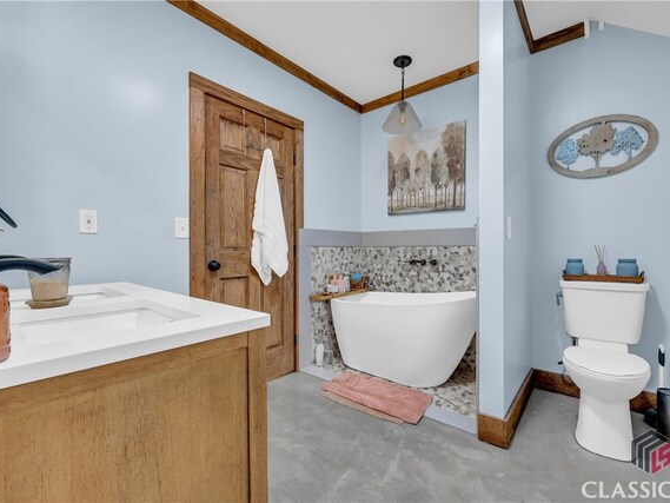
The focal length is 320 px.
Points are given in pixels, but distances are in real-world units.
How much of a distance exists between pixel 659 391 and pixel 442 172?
1.97m

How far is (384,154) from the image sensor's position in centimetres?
307

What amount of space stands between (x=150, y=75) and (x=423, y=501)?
2417 millimetres

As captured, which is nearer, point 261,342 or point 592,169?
point 261,342

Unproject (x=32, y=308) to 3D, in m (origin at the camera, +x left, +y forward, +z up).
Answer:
(0.98, 1.09, -0.18)

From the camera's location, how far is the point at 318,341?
2759 millimetres

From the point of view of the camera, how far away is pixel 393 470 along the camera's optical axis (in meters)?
1.41

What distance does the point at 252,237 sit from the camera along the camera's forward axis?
232 centimetres

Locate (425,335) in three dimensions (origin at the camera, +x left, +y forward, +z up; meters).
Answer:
(-0.62, 2.12, -0.56)

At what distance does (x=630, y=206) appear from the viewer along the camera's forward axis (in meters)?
1.89

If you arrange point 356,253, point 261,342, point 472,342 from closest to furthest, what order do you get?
point 261,342 < point 472,342 < point 356,253

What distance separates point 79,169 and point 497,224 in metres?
2.02

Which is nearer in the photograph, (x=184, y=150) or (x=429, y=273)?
(x=184, y=150)

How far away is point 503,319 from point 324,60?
224 cm

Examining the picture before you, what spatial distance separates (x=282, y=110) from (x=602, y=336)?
2.62m

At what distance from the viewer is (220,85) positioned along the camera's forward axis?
6.85 ft

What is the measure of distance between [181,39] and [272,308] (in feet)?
5.94

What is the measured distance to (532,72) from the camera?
223 centimetres

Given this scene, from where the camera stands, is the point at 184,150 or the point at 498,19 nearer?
the point at 498,19

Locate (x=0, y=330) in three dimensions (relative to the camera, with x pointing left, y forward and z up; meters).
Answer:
(0.49, 0.49, -0.12)

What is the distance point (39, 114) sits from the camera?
1.45 meters

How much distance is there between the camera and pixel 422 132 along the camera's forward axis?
2.83 meters

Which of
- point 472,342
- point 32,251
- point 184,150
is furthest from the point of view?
point 472,342
